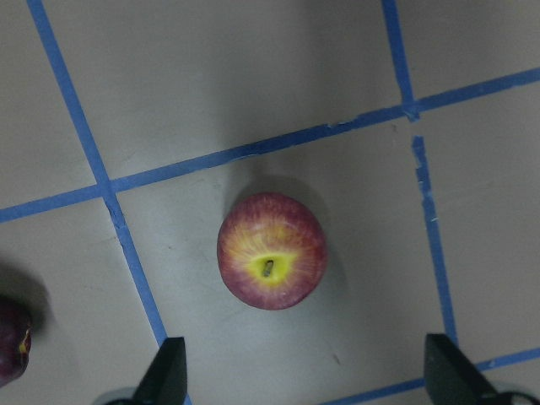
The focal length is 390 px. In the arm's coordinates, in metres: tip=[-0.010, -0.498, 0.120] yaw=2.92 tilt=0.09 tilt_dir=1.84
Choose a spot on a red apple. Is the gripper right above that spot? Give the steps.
Red apple: at (272, 256)
Going straight down, the gripper lands at: (286, 266)
Error right in the image ~ -0.009 m
Error up in the image ~ 0.006 m
Image right, in the arm's axes = (cos(yaw), sin(yaw)) = (cos(2.92), sin(2.92)) = (-0.976, 0.220)
Image up, in the arm's axes = (-sin(yaw), cos(yaw)) = (-0.220, -0.976)
Move = error right * image right + error up * image up = -0.009 * (-0.976, 0.220) + 0.006 * (-0.220, -0.976) = (0.007, -0.008) m
Goal = tip + move = (-0.010, -0.498) + (0.007, -0.008) = (-0.003, -0.506) m
Length of the move = sqrt(0.007**2 + (-0.008)**2) = 0.011 m
Lined up (within 0.02 m)? 0.011 < 0.02, so yes
